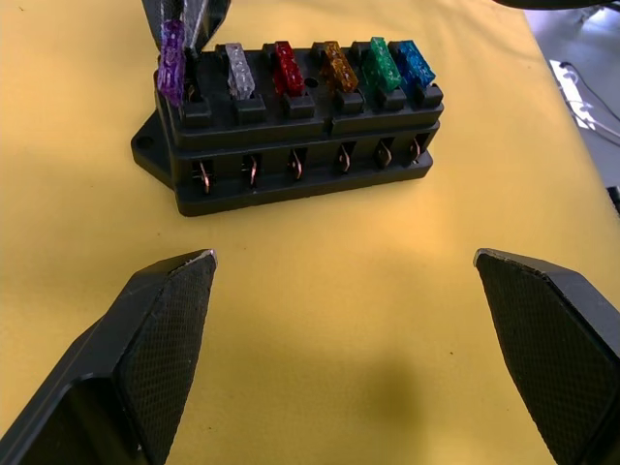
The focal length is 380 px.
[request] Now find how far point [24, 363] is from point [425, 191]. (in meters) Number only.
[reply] 0.135
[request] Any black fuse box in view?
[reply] Yes
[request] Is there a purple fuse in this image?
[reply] Yes
